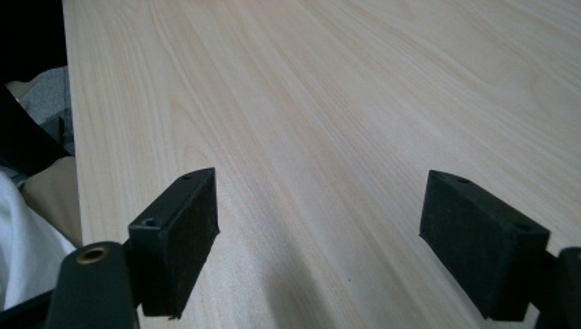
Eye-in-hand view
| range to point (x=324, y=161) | 15.4 cm. |
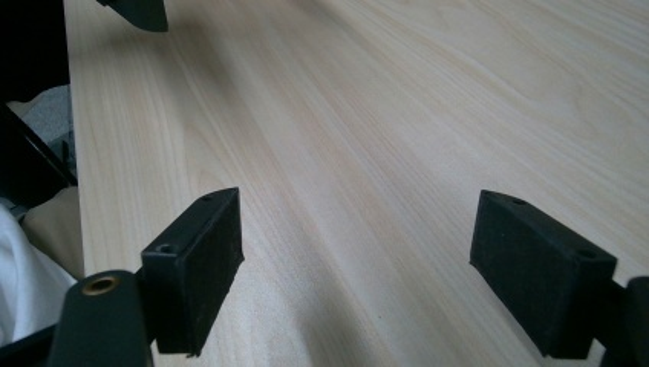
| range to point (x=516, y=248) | 7.8 cm. |
